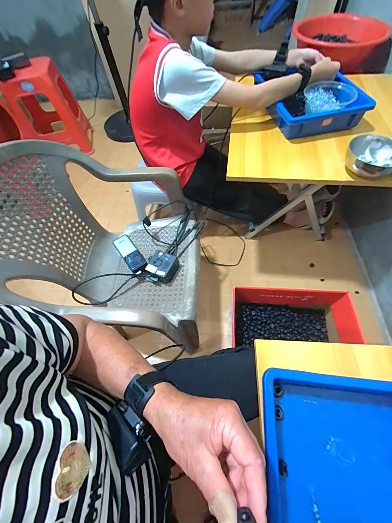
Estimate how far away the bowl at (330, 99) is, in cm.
61.1
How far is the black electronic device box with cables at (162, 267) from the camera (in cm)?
65.6
